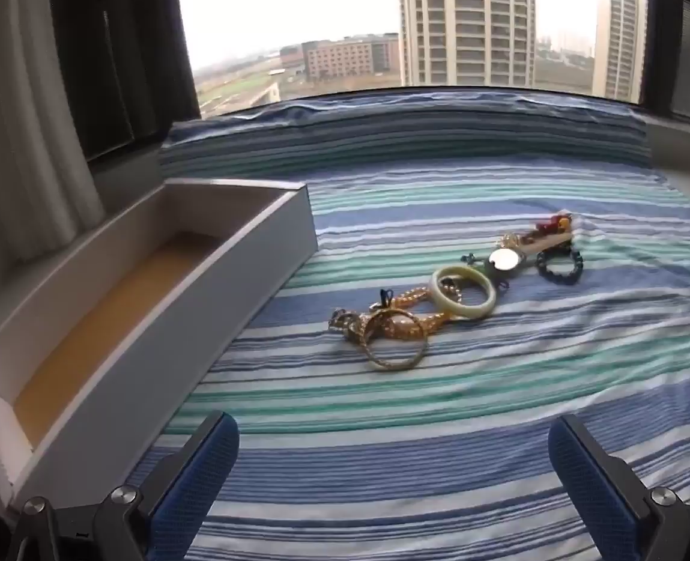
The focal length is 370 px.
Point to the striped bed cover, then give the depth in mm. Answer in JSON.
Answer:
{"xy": [454, 442], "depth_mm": 269}

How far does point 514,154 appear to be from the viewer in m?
0.724

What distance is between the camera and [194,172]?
77.3 cm

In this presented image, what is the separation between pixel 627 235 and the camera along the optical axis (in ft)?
1.484

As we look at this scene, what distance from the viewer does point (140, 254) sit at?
0.570 metres

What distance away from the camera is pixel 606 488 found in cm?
5.9

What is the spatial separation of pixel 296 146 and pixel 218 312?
486mm

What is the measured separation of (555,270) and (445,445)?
279 millimetres

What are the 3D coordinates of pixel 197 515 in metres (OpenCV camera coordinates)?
(-0.041, 0.060, 0.077)

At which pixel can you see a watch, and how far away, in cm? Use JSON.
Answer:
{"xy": [506, 260], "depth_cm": 42.3}

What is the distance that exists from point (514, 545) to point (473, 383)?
0.499 ft

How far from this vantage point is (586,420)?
25.4 centimetres

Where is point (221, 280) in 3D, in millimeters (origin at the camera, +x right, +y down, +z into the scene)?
(-128, -1, 366)

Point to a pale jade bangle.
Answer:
[464,294]

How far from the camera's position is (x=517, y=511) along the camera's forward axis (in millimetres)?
211

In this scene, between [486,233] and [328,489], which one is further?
[486,233]

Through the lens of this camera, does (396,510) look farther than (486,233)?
No

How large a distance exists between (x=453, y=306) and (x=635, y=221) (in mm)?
411

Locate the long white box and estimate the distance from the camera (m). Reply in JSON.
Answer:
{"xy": [113, 333], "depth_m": 0.440}

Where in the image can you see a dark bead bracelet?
[560,268]

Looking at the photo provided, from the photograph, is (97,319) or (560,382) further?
(97,319)

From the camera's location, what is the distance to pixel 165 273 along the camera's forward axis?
0.528 m

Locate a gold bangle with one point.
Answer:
(394, 343)
